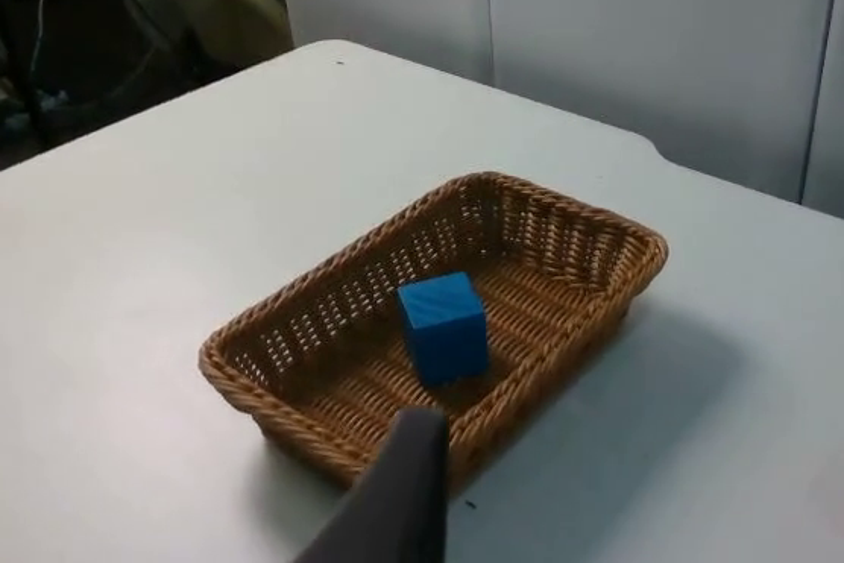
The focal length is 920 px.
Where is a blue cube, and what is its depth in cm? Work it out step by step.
Location: (447, 342)
Endpoints: (433, 278), (457, 378)
Size in pixels = √((457 - 433)² + (378 - 278)²) = 103 px
True size ≈ 7.1 cm
Distance from the camera = focal length · true size / size in pixels = 920 · 7.1 / 103 = 63.4 cm
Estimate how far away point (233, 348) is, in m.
0.602
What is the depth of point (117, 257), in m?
0.799
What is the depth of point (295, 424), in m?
0.524
